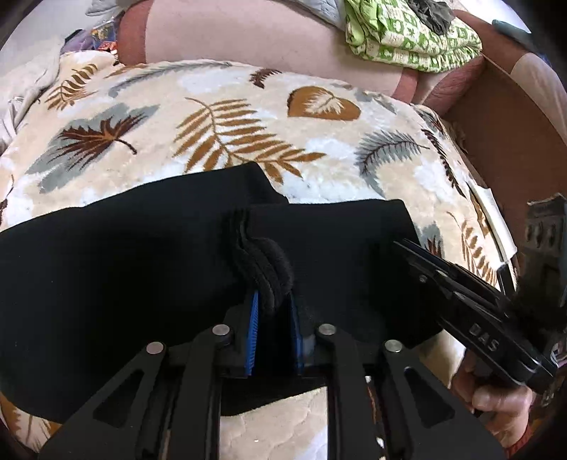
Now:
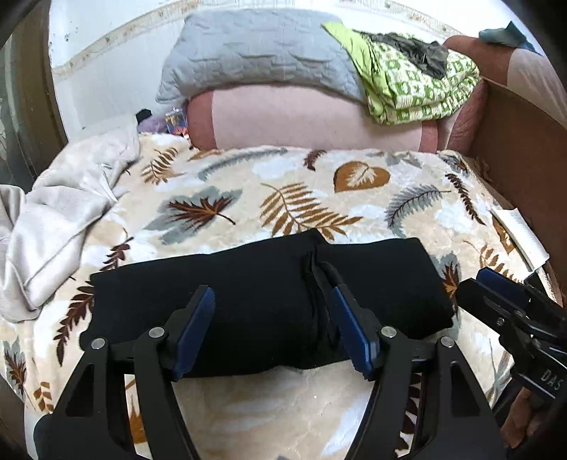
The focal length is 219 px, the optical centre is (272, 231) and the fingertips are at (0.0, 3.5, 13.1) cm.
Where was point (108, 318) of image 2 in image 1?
out of view
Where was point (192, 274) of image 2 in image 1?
[52, 245]
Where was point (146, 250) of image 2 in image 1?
[22, 205]
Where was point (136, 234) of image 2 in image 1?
[17, 183]
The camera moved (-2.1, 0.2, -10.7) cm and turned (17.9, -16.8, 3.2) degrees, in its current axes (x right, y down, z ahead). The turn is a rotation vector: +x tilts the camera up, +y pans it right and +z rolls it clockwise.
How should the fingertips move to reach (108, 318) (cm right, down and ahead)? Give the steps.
Match in image 1: out of view, so can't triangulate
Estimated depth ~ 17.3 cm
Right of the camera ~ -17.7 cm
Down from the camera ~ 9.5 cm
From the fingertips = (right, down, depth) - fingertips = (-17.7, 9.5, 17.3) - (0.0, 3.5, 13.1) = (-17.7, 6.0, 4.2) cm
Would the fingertips close on that exact spot? no
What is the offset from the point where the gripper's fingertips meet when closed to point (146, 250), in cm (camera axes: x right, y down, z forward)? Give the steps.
Match in image 1: (22, 205)
Lens distortion: too large to triangulate
Estimated depth ~ 26.5 cm
Right of the camera ~ -17.4 cm
Down from the camera ~ 2.6 cm
From the fingertips = (right, down, depth) - fingertips = (-17.4, 2.6, 26.5) - (0.0, 3.5, 13.1) = (-17.4, -0.9, 13.4) cm
Would the fingertips close on that exact spot? no
